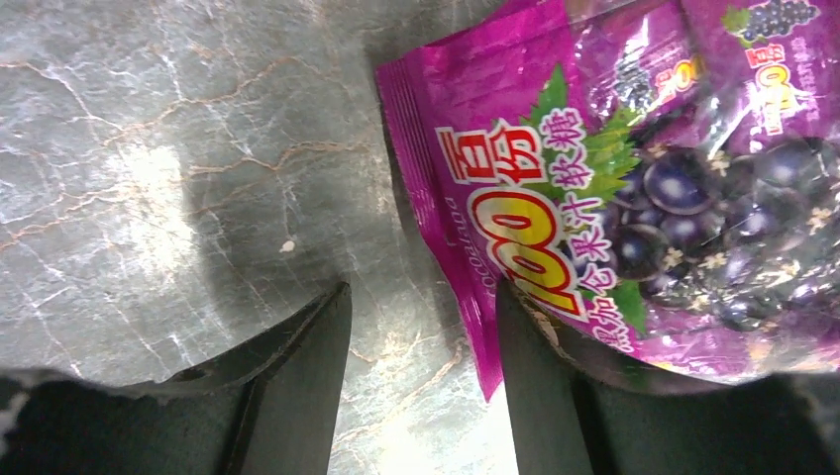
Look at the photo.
Please say distance from gripper finger tip until the purple candy bag at (578,202). Tell me briefly.
Answer: approx 0.062 meters
